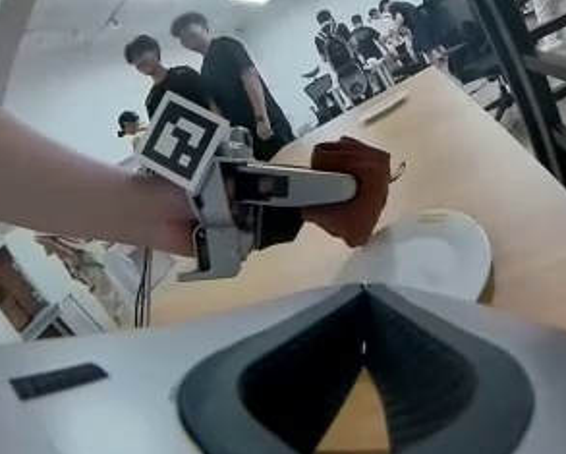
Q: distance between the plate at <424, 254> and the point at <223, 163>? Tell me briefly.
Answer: Just about 7.6 inches.
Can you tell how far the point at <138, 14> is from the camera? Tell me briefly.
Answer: Approximately 127.8 inches.
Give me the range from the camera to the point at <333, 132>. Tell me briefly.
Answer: Maybe 35.9 inches.
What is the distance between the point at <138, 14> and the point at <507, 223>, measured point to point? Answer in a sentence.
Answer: My estimate is 184.5 inches.
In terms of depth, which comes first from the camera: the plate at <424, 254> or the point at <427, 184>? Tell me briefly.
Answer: Going with the plate at <424, 254>.
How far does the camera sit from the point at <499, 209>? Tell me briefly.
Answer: Somewhere near 8.7 inches.
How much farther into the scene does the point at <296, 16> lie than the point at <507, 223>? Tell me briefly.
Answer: 152.4 inches more distance.
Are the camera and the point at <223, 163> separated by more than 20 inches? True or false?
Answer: False.
